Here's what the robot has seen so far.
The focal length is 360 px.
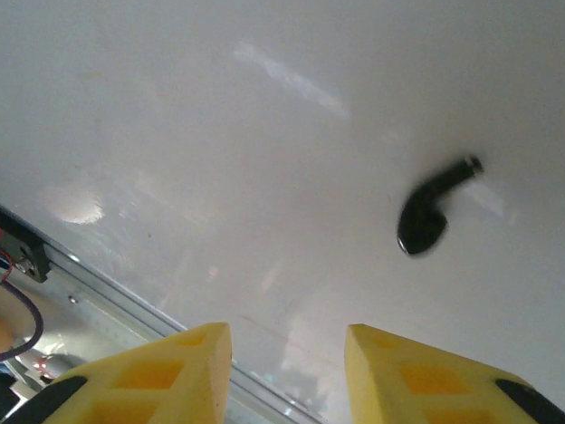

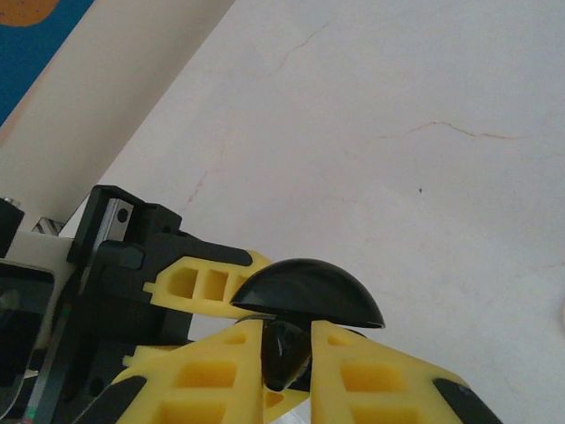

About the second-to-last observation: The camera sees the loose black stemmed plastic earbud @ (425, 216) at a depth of 10 centimetres.
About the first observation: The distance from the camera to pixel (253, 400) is 30 centimetres.
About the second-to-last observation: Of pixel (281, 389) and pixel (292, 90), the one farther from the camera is pixel (281, 389).
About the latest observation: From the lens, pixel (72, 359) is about 12 centimetres away.
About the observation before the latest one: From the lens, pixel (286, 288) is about 17 centimetres away.
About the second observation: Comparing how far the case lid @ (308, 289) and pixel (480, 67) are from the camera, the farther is pixel (480, 67).
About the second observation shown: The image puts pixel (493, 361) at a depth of 25 centimetres.
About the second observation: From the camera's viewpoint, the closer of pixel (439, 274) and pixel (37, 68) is pixel (439, 274).
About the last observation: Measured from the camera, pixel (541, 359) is 24 centimetres away.
